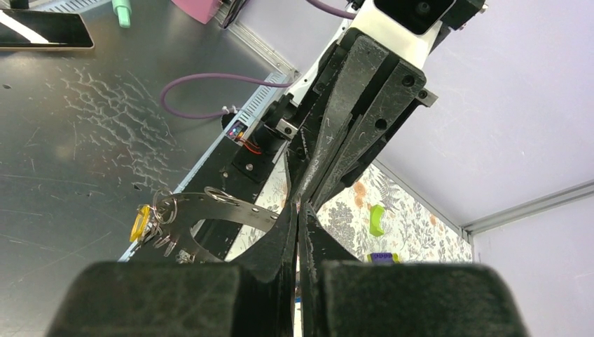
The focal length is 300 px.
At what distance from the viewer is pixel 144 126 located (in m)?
0.531

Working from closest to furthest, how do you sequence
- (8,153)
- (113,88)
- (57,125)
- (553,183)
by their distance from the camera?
(8,153) → (57,125) → (113,88) → (553,183)

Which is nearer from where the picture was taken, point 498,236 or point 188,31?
point 188,31

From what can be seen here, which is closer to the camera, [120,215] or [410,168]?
[120,215]

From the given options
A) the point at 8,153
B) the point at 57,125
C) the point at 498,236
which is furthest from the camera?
the point at 498,236

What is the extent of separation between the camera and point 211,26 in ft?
2.494

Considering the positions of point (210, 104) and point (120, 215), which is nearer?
point (120, 215)

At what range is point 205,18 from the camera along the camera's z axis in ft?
2.408

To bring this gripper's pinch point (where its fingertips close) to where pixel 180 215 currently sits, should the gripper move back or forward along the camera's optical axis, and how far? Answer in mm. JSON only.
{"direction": "forward", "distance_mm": 32}

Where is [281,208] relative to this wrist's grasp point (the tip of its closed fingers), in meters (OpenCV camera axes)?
(-0.037, 0.056, 0.473)

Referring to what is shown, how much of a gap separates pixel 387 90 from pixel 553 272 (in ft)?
2.944

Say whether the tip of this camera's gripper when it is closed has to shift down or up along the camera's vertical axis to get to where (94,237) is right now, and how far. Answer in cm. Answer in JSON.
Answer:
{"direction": "down", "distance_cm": 7.2}

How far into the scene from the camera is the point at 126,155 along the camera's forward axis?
1.609 ft

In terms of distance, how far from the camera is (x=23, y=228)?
0.378 metres

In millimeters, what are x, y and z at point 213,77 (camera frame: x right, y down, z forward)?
(-194, -212, 681)

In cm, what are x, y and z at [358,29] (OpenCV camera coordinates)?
(3.8, -9.2, 19.5)

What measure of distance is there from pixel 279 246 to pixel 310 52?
815 millimetres

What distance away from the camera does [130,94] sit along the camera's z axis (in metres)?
0.545

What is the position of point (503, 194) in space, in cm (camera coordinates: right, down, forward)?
(63.5, 7.1, 93.4)

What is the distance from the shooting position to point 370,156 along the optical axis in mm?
230

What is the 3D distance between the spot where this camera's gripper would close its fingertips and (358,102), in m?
0.087

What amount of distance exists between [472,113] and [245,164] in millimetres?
608

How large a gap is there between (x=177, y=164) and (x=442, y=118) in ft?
2.261

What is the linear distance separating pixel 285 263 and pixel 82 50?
63.5cm

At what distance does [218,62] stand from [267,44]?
0.196 m

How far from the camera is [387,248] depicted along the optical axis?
29.55 inches

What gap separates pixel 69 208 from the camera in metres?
0.414
